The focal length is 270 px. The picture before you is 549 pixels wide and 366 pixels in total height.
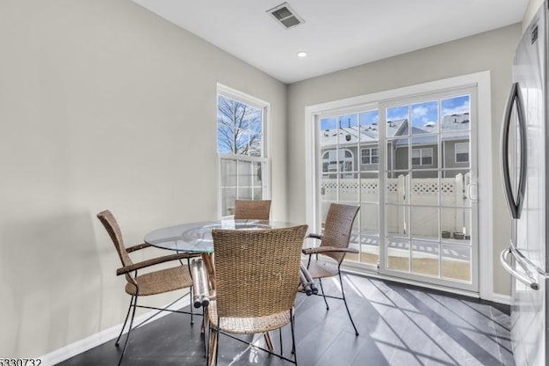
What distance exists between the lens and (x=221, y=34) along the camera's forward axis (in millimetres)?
2815

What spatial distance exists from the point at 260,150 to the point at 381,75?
179cm

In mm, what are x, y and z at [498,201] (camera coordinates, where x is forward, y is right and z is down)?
(2671, 2185, 176)

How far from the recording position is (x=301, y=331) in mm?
2222

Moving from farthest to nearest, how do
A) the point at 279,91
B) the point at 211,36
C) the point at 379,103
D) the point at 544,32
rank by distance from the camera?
the point at 279,91, the point at 379,103, the point at 211,36, the point at 544,32

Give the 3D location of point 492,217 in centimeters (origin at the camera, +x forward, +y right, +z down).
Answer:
(270, 215, 34)

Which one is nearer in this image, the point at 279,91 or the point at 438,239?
the point at 438,239

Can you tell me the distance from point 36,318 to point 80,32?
197 centimetres

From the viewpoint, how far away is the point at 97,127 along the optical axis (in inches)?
82.2

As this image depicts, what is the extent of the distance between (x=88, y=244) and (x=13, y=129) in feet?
2.86

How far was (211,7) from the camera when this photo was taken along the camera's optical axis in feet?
7.82

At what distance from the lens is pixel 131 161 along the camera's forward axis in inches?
90.0

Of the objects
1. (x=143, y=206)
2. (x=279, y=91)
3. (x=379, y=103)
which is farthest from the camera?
(x=279, y=91)

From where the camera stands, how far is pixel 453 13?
245 centimetres

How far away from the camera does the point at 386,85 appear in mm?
3316

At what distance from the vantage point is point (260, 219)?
3.03 metres

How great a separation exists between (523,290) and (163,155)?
2.73 m

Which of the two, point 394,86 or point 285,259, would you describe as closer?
point 285,259

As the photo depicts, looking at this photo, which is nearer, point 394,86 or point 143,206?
point 143,206

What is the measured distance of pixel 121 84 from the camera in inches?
87.8

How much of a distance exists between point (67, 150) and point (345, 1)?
2445 mm

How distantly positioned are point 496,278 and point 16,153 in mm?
4065

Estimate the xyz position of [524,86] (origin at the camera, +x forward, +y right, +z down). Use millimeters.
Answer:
(1430, 1308, -503)
